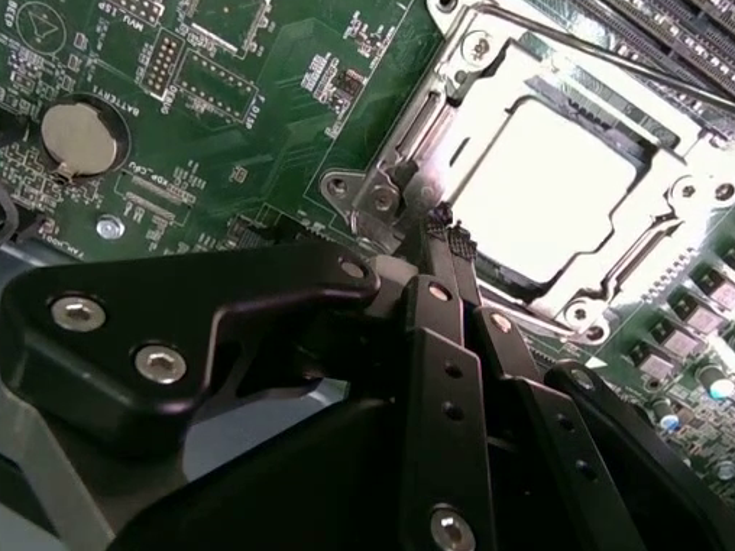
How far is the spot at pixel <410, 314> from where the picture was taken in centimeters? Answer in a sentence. The depth is 10.7 cm.
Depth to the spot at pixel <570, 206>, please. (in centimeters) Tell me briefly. Maybe 15.4 cm.
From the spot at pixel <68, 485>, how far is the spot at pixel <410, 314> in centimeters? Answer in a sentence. It comes to 6.1 cm.
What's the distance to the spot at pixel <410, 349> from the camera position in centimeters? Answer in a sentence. That's 9.4 cm.
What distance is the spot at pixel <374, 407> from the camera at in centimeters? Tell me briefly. Depth: 8.8 cm.
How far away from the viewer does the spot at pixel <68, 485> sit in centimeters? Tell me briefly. Maybe 6.7 cm.
